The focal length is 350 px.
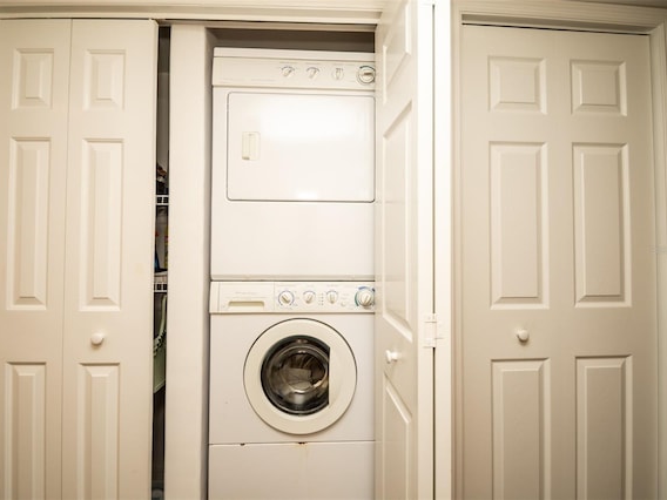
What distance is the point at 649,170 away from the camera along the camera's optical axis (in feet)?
2.69

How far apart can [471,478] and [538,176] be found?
74 cm

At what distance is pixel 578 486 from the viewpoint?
0.88 m

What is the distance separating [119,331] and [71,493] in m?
0.58

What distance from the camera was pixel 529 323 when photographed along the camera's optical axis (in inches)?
33.7

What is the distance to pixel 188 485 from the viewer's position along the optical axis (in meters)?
1.25

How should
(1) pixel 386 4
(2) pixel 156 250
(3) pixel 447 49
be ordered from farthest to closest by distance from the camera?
(2) pixel 156 250 > (1) pixel 386 4 > (3) pixel 447 49

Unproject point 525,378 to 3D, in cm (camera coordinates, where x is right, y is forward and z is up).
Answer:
(46, 87, -31)

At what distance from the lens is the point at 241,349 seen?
1.31 meters

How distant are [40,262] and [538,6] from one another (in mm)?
1666

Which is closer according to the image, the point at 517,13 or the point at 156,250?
the point at 517,13

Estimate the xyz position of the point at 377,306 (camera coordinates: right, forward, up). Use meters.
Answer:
(0.16, 1.28, -0.21)

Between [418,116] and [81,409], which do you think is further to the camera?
[81,409]

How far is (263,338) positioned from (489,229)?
0.87 meters

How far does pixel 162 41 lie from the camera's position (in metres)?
1.43

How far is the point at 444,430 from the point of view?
0.76 metres

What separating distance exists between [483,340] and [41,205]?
146 cm

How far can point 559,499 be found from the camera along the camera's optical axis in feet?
2.86

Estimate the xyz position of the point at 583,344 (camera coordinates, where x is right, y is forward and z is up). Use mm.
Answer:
(580, 847, -220)

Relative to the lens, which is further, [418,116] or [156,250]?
[156,250]

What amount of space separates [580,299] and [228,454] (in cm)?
125

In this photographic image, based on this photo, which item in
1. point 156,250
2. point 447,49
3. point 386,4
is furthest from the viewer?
point 156,250

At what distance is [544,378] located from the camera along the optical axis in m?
0.86
